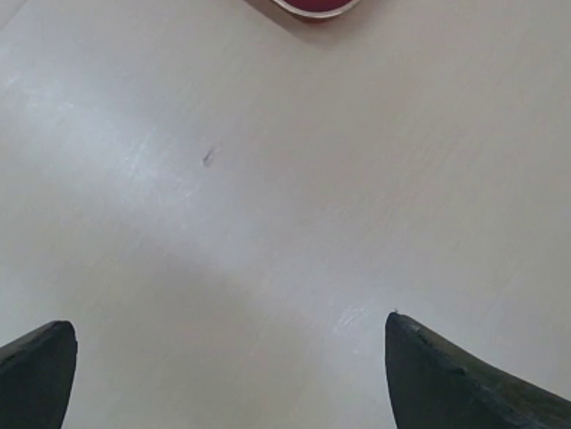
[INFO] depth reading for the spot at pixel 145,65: 32 cm
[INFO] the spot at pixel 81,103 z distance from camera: 31 cm
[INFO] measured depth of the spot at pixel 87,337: 29 cm
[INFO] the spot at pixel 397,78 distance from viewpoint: 32 cm
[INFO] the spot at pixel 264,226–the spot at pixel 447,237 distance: 10 cm
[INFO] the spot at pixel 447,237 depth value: 31 cm
